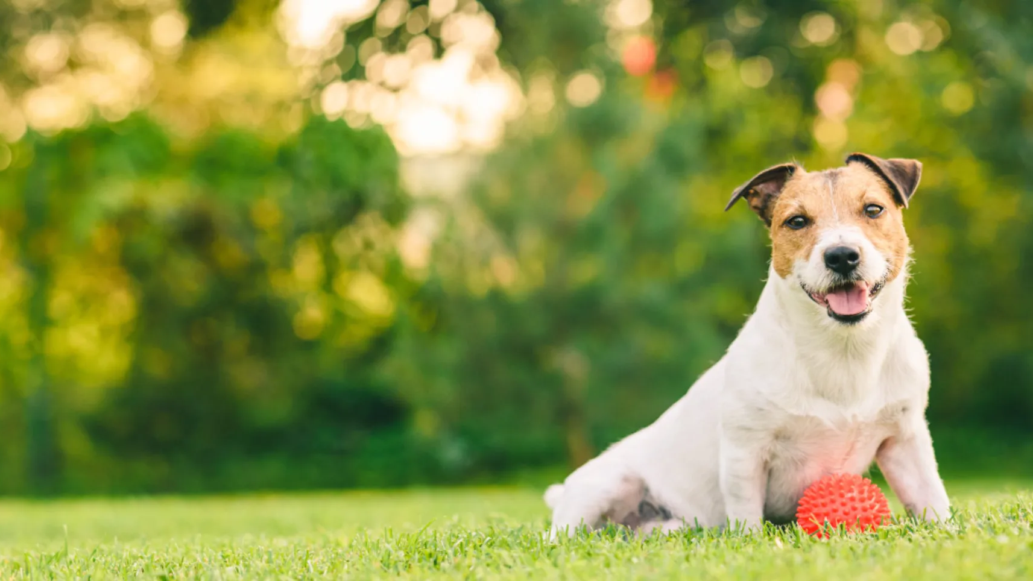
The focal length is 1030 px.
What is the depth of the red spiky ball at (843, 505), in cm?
376.2
